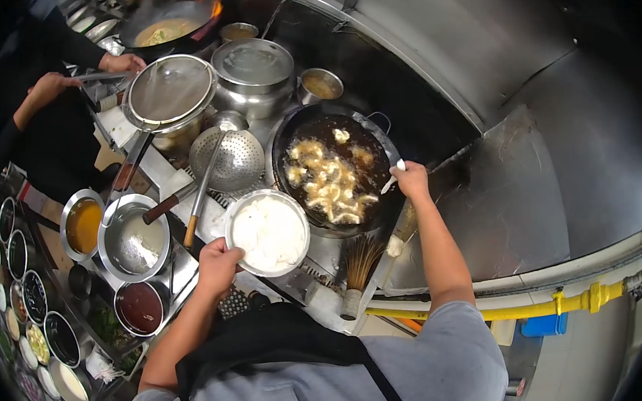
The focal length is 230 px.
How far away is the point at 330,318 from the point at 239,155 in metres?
0.579

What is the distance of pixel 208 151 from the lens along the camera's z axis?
0.660 metres

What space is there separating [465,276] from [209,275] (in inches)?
17.64

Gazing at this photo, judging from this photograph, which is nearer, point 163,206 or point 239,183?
point 163,206

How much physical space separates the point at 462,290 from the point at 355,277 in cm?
37.2

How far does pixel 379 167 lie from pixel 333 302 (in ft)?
1.507

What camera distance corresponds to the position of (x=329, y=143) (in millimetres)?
720

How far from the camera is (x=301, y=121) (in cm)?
69.4

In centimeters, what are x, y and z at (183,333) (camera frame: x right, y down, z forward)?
(-21.5, 20.8, 26.7)

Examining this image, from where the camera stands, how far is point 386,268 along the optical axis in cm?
72.7

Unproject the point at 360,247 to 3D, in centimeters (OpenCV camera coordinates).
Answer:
(12.5, 14.9, 71.7)

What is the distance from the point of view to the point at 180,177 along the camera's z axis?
56.3 cm

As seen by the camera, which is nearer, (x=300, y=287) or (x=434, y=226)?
(x=434, y=226)

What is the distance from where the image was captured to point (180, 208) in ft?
1.818

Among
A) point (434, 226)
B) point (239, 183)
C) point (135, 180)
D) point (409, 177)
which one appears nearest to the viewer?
point (434, 226)

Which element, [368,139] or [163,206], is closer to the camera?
[163,206]

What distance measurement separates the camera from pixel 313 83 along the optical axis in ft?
2.830

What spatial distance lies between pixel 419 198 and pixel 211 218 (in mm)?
516

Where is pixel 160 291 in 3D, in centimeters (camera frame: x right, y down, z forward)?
(-60.5, 34.0, 66.0)

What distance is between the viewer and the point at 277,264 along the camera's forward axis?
0.412 metres

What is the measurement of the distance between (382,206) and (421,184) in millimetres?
266

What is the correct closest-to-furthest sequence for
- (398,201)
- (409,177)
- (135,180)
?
(409,177), (398,201), (135,180)

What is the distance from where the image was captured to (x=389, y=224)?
0.758 meters
